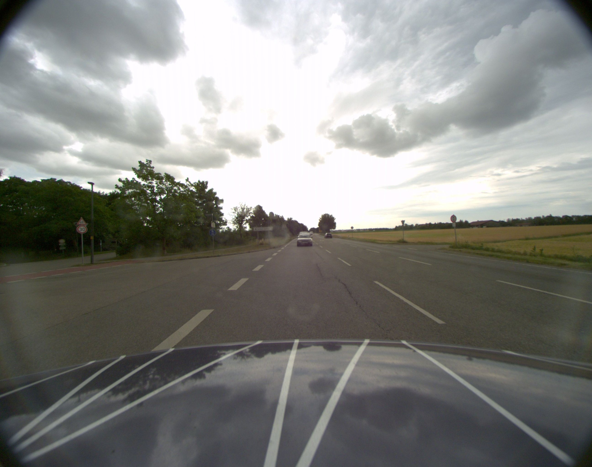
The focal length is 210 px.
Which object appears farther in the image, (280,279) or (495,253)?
(495,253)

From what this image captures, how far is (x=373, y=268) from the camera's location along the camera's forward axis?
9.09 m

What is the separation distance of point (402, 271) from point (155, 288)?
9.15 metres

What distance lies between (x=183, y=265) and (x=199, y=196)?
65.9ft

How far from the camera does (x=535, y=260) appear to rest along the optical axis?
10.5m

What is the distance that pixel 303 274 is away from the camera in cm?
816

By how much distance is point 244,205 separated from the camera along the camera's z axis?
42.0m

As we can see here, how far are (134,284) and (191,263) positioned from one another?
5.51m

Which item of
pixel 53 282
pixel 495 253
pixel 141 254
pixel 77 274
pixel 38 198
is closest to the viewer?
pixel 53 282

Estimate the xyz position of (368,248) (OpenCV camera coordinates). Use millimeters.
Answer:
(6613, 1217, 19205)

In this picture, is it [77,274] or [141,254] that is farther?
[141,254]

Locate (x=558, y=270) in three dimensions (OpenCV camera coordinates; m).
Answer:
(10.39, 1.39, 8.27)

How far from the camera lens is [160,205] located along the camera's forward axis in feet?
74.7

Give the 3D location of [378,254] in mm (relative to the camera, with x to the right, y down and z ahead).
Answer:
(5825, 1304, 14887)

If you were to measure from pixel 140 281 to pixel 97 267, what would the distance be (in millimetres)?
9511

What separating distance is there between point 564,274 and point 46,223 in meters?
53.3

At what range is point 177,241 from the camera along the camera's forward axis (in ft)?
87.2

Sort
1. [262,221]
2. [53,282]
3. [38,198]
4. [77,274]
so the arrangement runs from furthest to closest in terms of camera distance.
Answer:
[262,221], [38,198], [77,274], [53,282]

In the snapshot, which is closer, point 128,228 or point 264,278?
point 264,278

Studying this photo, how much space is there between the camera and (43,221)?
33733 millimetres

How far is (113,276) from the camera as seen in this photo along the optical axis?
1008 cm

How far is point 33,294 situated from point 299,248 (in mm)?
17287

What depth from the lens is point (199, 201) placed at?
102 feet
